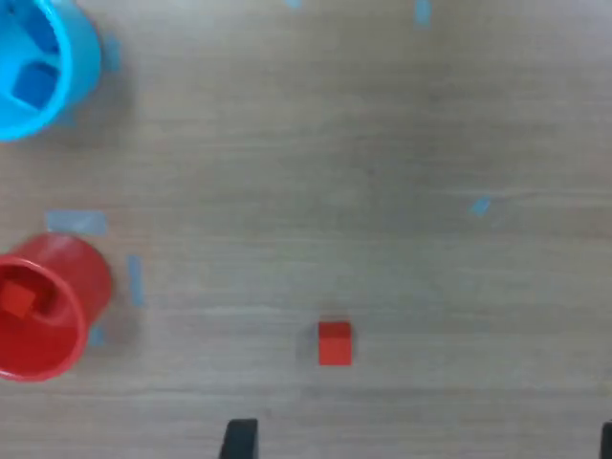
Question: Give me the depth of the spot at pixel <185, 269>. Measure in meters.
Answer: ~0.460m.

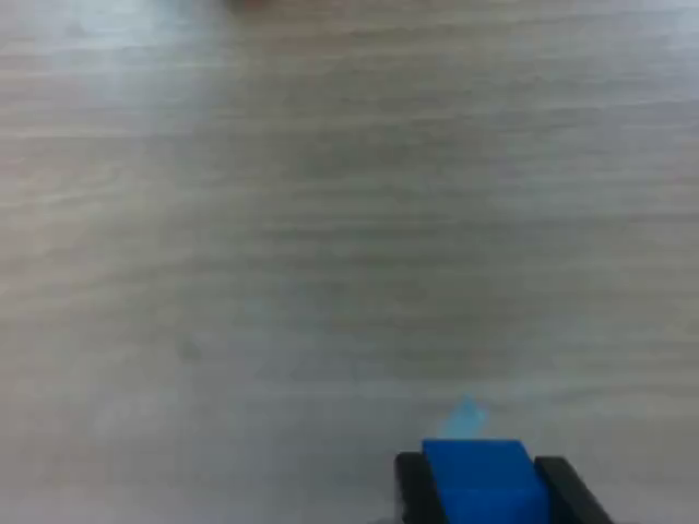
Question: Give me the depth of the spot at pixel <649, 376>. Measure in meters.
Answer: ~0.203m.

